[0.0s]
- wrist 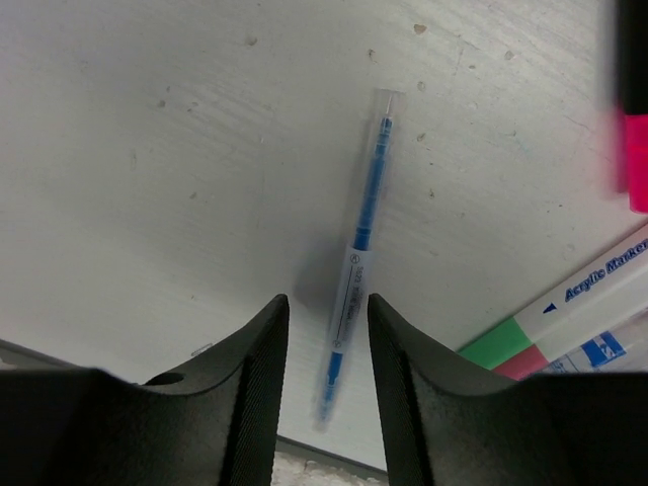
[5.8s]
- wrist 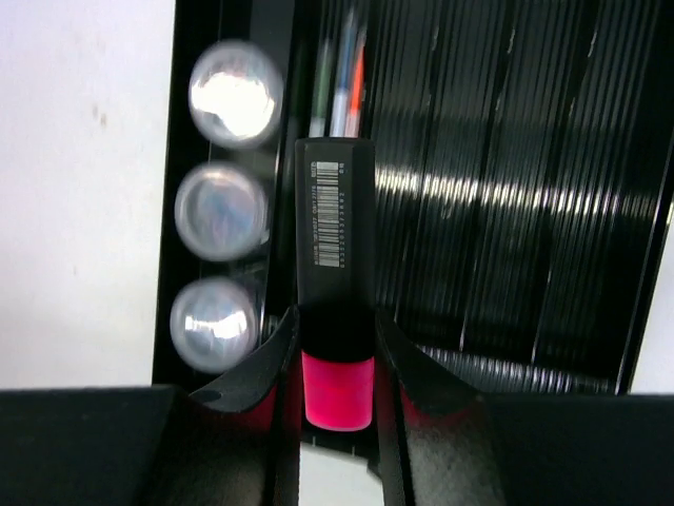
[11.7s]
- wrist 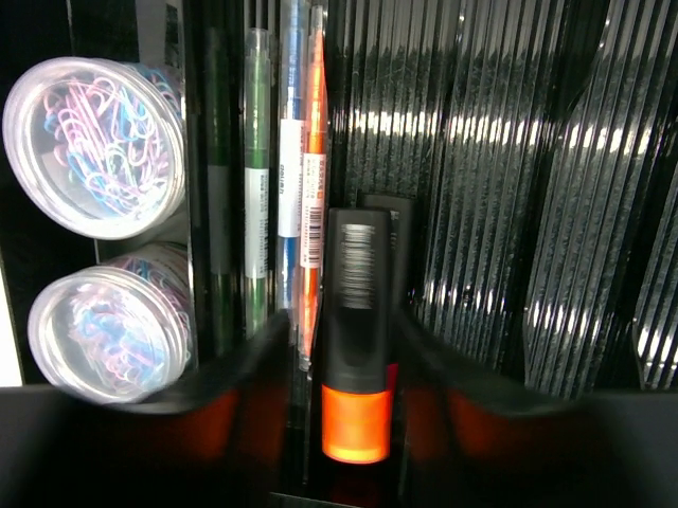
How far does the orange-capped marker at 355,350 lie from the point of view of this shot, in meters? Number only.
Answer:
0.167
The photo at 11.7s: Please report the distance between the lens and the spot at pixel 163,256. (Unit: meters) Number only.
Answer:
0.179
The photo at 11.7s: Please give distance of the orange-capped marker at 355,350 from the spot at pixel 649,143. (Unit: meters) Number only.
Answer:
0.136
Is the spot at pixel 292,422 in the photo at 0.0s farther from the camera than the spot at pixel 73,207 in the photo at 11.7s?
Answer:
yes
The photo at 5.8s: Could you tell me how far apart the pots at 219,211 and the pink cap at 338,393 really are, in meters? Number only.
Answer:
0.169
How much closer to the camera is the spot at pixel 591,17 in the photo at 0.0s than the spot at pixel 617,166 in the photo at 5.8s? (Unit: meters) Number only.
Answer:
0.135
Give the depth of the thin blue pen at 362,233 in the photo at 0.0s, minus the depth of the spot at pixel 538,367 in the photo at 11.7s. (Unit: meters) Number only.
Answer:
-0.038
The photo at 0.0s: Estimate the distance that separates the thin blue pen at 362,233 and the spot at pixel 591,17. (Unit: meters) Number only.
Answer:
0.093
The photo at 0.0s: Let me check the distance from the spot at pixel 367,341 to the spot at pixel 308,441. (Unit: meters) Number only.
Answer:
0.072
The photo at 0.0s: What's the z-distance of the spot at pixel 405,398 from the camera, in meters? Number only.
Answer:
0.075
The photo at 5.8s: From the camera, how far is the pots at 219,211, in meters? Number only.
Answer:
0.268
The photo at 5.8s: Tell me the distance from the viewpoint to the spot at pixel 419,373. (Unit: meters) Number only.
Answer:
0.085
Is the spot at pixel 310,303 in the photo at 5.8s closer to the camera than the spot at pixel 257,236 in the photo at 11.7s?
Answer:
yes
